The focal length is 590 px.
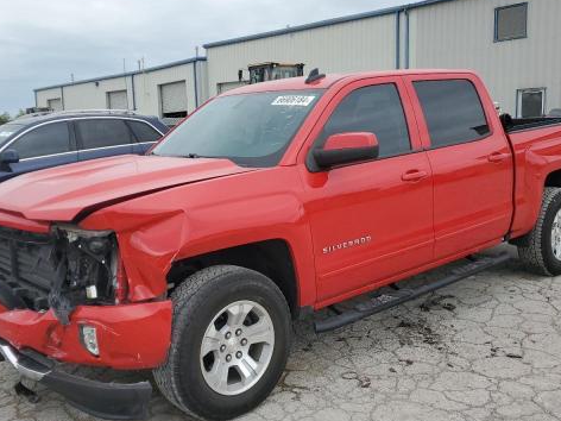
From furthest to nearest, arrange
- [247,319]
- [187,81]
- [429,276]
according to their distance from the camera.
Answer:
[187,81], [429,276], [247,319]

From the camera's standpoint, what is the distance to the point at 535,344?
13.1 ft

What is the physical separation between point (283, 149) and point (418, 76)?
1462mm

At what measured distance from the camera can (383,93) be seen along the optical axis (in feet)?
13.4

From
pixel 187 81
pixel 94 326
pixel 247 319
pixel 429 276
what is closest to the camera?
pixel 94 326

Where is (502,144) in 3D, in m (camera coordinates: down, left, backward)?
(-0.52, -1.76, -4.71)

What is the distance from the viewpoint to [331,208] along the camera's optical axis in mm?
3486

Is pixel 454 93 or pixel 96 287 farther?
pixel 454 93

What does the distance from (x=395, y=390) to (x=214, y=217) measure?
1502 mm

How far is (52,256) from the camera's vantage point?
2933 mm

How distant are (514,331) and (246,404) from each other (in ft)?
7.09

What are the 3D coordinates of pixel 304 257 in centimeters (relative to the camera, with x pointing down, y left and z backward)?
(27, -14, -338)

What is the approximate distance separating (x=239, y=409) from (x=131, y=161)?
1807mm

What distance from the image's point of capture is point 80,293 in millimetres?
2875

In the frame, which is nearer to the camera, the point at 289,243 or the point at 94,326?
the point at 94,326

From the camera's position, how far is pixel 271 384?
328cm

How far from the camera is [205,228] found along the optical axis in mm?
2943

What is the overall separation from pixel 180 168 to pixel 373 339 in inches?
74.0

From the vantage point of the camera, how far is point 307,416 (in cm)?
318

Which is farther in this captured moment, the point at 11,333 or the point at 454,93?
the point at 454,93

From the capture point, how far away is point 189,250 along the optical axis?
2.92 meters

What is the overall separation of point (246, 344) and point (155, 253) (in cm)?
78

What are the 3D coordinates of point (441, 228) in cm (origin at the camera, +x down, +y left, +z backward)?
(13, -115, -421)
